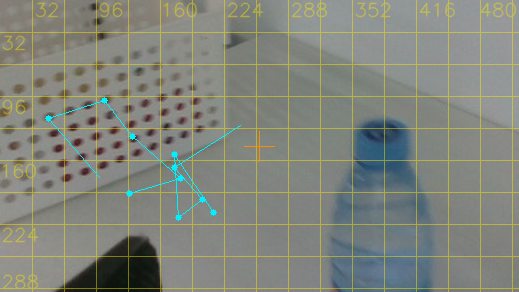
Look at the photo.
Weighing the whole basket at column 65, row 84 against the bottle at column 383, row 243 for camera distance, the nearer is the bottle.
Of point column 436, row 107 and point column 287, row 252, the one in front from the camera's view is point column 287, row 252.
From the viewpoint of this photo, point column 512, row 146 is 59.6 centimeters away.
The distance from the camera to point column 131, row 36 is 55.8 centimeters.
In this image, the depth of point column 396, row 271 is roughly 37.1 centimeters.
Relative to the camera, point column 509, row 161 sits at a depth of 57.5 centimeters.
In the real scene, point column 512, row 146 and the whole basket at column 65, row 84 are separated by 40.1 centimeters, point to point.
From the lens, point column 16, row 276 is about 54.5 centimeters away.
